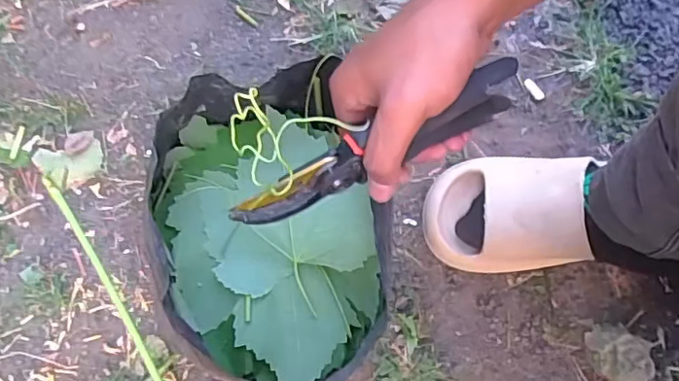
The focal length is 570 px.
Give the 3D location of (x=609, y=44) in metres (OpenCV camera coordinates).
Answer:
(0.308, -0.167, 0.645)

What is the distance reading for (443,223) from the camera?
1.904ft

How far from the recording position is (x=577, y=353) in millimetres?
572

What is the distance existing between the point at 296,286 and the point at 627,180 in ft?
0.867

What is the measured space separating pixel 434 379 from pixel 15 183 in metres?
0.515

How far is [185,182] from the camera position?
18.78 inches

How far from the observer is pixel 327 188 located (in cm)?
35.8

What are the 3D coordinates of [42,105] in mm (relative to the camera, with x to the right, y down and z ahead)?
(-358, -103, 680)

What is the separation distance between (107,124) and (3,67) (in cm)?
16.3

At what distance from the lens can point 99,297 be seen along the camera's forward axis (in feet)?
1.995

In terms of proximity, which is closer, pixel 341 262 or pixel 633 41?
pixel 341 262

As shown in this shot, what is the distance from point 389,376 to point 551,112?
344 millimetres

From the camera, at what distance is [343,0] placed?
70.0 centimetres

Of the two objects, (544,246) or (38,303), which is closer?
(544,246)

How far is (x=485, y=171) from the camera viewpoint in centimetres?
58.0

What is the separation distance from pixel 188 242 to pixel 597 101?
1.530 feet

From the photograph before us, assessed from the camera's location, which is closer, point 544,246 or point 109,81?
point 544,246

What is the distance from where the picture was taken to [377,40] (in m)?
0.341

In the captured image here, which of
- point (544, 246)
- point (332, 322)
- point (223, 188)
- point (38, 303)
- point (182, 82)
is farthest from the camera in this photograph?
point (182, 82)

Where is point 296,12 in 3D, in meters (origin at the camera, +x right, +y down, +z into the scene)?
(-0.054, -0.221, 0.699)

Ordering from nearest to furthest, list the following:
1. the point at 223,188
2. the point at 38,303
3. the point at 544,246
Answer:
the point at 223,188 → the point at 544,246 → the point at 38,303

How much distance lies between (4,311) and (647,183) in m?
0.632

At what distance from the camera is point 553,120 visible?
64.0 cm
